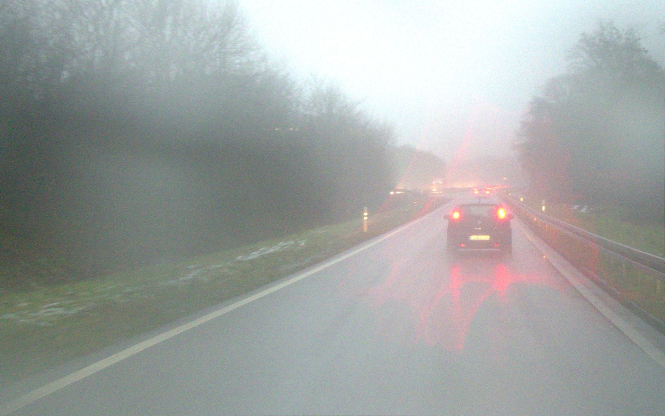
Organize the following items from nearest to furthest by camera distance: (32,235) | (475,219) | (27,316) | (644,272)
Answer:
(27,316) < (644,272) < (32,235) < (475,219)

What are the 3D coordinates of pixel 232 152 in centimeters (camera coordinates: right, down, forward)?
(-374, -193, 4526)

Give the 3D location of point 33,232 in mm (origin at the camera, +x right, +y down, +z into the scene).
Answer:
(-7443, 708, 29783)

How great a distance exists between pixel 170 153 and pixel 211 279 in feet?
49.8

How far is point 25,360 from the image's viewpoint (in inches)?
444

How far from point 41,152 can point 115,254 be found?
3418mm

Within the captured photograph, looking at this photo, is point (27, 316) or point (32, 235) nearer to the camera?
point (27, 316)

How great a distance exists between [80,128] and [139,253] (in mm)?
4239

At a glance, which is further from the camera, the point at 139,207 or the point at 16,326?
the point at 139,207

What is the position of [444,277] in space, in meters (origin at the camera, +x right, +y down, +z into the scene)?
(2.87, 1.83, 29.71)

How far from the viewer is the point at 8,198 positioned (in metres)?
28.4

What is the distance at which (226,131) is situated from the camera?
147ft

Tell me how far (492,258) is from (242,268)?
6.65 m

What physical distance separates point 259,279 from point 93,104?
10208 millimetres

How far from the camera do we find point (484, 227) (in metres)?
29.5

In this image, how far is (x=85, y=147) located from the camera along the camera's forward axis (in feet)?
102

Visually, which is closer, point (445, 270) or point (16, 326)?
point (16, 326)

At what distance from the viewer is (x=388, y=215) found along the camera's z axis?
149 feet

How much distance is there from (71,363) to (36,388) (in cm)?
170

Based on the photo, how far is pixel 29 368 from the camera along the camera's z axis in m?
10.7

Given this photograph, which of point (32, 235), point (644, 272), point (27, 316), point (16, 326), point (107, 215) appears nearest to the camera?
point (16, 326)

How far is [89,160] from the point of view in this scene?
31.6 m

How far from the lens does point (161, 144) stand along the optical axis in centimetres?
3805
